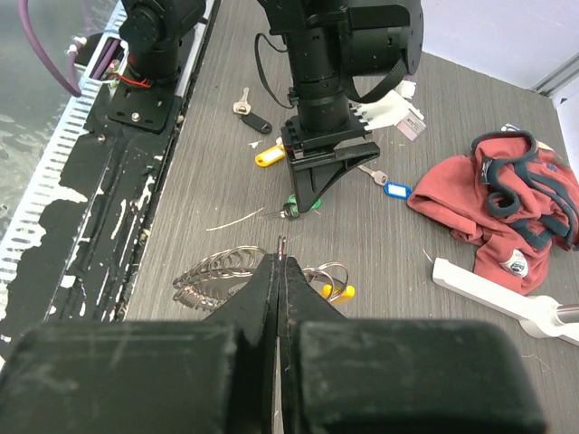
the spot at pixel x=467, y=205 vs the spot at pixel x=174, y=174 nearer: the spot at pixel x=174, y=174
the spot at pixel x=442, y=66 vs the spot at pixel x=331, y=378 nearer: the spot at pixel x=331, y=378
viewer distance to the spot at pixel x=191, y=81: 505 mm
camera range to the spot at pixel x=531, y=297: 507 mm
the spot at pixel x=531, y=323 camera distance: 490 mm
true distance the spot at pixel x=442, y=66 to the spot at pixel x=467, y=205: 321 mm
